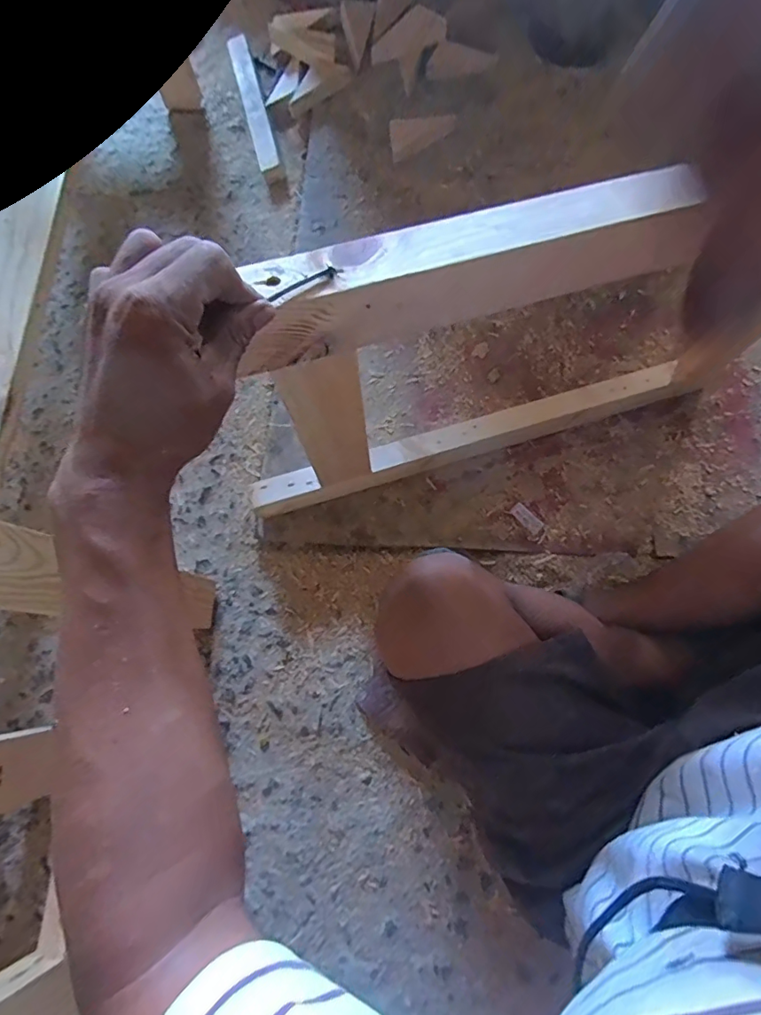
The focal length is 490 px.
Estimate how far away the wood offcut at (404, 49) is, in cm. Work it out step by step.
Edges: (445, 19), (404, 87)
True size: about 14.4 cm
Size in pixels = sqrt((445 - 404)^2 + (87 - 19)^2) = 79 px
Depth = focal length * true size / size in pixels = 490 * 14.4 / 79 = 89.3 cm
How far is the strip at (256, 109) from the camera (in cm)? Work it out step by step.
Edges: (233, 36), (276, 182)
True size: about 28.1 cm
Size in pixels = sqrt((276 - 233)^2 + (182 - 36)^2) = 152 px
Depth = focal length * true size / size in pixels = 490 * 28.1 / 152 = 90.6 cm
